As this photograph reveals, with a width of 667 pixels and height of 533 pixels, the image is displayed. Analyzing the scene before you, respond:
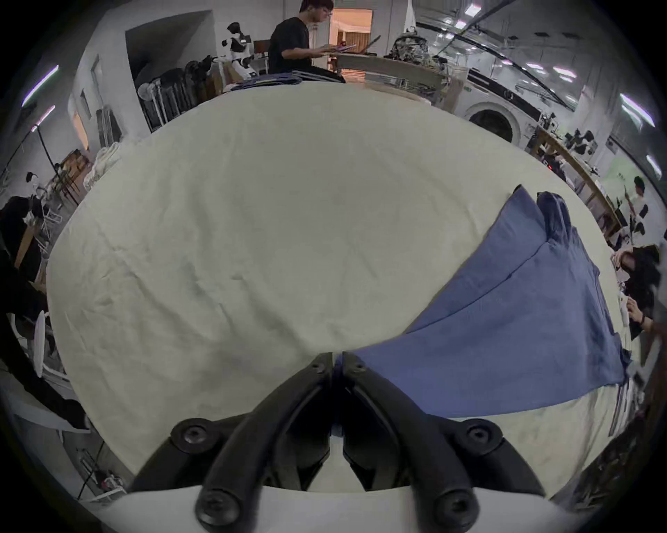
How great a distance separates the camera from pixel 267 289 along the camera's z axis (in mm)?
146

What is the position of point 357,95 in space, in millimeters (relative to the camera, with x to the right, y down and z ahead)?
(78, -554, 478)

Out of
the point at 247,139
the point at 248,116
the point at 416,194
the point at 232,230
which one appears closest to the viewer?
the point at 232,230

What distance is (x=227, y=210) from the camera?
180 millimetres

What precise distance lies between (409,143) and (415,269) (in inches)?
10.19

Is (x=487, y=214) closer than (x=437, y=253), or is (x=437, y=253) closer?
(x=437, y=253)

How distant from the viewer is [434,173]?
0.810ft

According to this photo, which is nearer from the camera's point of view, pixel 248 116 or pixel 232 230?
pixel 232 230

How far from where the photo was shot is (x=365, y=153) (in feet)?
0.83

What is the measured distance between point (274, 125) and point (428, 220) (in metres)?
0.31

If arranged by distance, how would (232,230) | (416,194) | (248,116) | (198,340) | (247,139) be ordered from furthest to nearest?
1. (248,116)
2. (247,139)
3. (416,194)
4. (232,230)
5. (198,340)

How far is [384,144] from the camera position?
0.903 feet

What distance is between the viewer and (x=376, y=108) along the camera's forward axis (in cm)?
40.1

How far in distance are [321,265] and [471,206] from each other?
0.22 meters

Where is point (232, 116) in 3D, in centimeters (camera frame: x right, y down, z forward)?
(-23.1, -34.7, 32.8)

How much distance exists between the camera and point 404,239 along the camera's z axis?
0.18 metres

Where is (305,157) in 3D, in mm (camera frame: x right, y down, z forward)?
(-38, -146, 235)

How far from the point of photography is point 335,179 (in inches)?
8.43

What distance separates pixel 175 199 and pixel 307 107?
0.35 meters

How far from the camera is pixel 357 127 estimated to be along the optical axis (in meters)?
0.30

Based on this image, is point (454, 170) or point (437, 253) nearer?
point (437, 253)

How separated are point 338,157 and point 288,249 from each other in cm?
15.9

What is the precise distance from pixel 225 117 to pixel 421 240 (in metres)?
0.49
